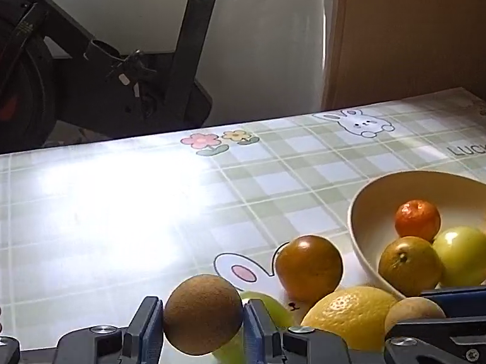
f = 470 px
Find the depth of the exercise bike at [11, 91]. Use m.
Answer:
Its depth is about 1.131 meters.
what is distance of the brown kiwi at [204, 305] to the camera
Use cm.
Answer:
Depth: 14.1 centimeters.
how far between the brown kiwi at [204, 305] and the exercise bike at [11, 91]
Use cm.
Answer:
Close to 114.4 centimeters.
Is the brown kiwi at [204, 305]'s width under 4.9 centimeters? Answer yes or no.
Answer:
yes
